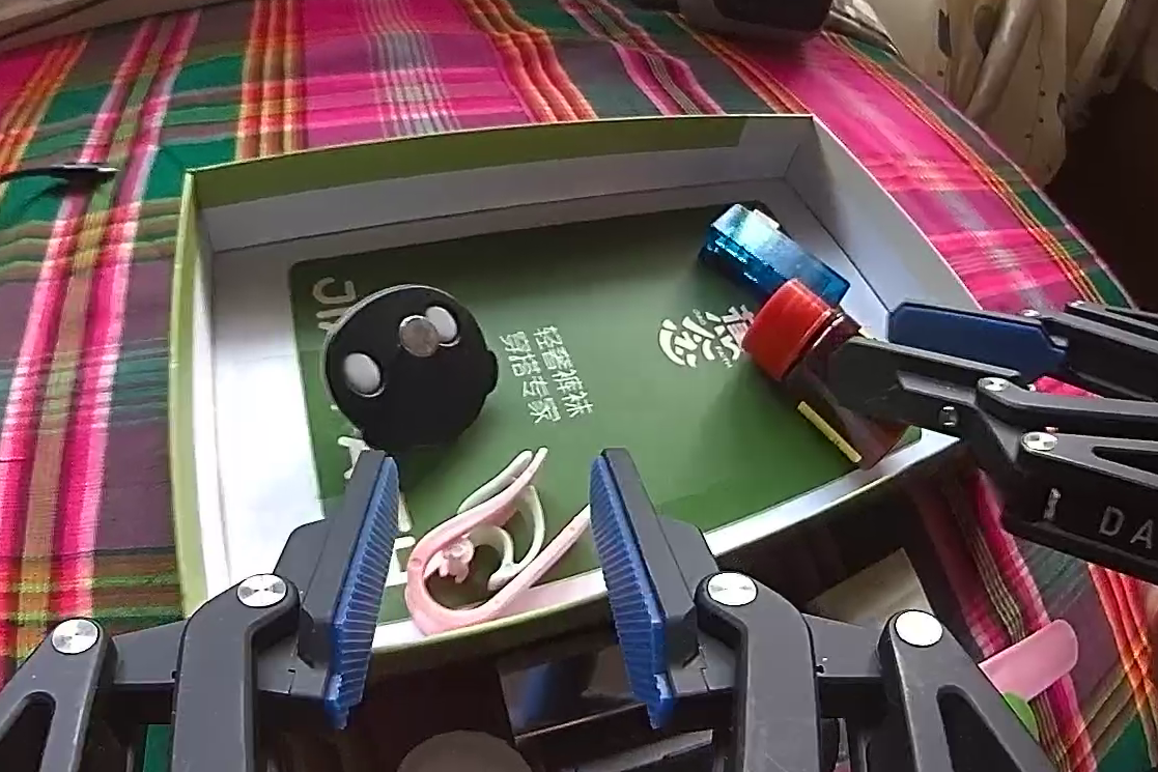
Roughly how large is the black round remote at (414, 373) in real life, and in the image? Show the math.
Actual span ≈ 4.2 cm
Edge pixels: (355, 304), (464, 430)
Apparent span = √((464 - 355)² + (430 - 304)²) = 167 px
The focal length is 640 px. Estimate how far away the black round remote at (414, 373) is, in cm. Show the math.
Distance from the camera = focal length × actual span / apparent span = 640 × 4.2 / 167 = 16.1 cm
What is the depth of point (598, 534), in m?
0.11
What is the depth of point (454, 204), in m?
0.21
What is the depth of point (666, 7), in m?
0.40
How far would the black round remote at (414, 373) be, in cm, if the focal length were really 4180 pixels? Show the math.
Distance from the camera = focal length × actual span / apparent span = 4180 × 4.2 / 167 = 105.1 cm
